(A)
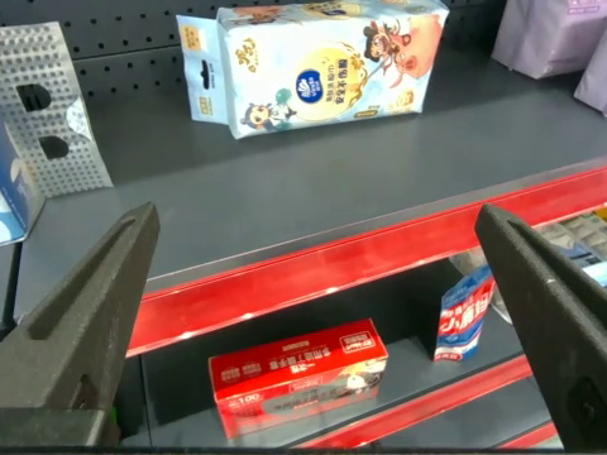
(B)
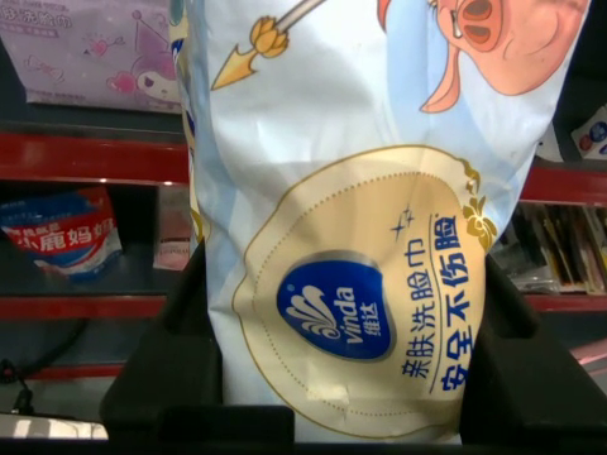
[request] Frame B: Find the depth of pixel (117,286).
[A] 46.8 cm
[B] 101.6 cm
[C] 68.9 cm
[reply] [C] 68.9 cm
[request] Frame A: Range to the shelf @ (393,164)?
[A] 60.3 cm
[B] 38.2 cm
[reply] [B] 38.2 cm
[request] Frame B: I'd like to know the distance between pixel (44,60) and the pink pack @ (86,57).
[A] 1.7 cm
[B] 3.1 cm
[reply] [B] 3.1 cm
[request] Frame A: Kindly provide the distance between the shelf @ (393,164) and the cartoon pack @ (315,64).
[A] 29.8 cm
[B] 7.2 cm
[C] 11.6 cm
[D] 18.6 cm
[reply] [C] 11.6 cm
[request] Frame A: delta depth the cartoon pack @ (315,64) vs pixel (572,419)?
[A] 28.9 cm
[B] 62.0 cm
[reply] [A] 28.9 cm
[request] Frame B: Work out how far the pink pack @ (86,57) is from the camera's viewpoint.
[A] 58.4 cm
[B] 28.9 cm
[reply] [B] 28.9 cm
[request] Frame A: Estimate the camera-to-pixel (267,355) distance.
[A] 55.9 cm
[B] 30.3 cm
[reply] [A] 55.9 cm
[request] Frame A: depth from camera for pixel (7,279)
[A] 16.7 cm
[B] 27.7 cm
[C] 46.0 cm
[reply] [B] 27.7 cm
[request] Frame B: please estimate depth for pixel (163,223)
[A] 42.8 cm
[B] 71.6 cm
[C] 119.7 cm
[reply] [B] 71.6 cm
